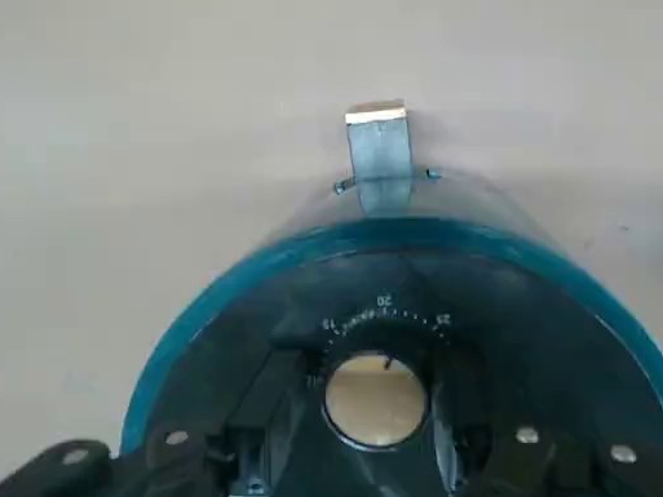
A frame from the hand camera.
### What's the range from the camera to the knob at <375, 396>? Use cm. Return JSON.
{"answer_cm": 14.8}

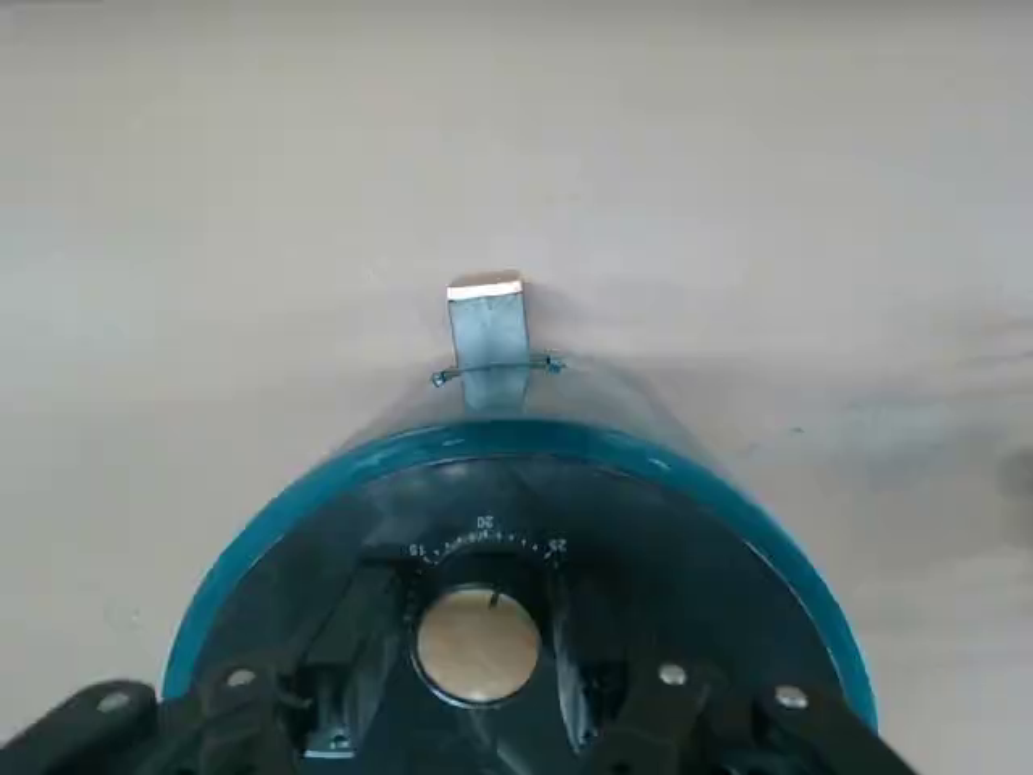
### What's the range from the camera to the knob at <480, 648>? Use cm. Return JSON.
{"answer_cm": 15.0}

